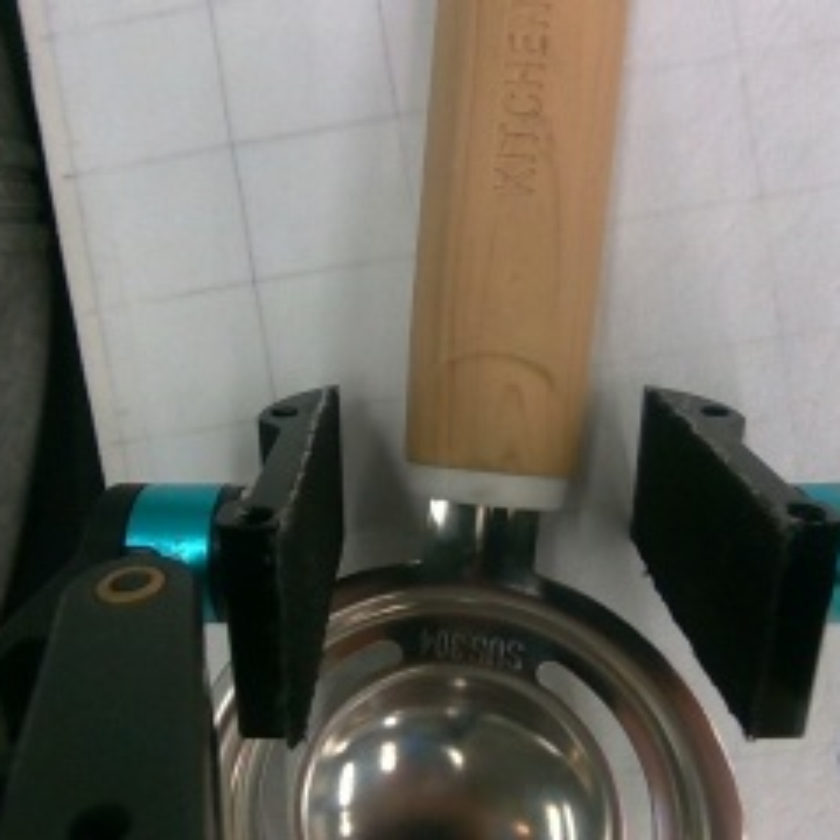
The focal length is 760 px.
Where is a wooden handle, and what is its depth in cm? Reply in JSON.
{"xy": [530, 54], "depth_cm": 9.2}
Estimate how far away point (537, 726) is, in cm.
8.3
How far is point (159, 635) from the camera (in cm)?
6.1
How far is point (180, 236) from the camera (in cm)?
11.0
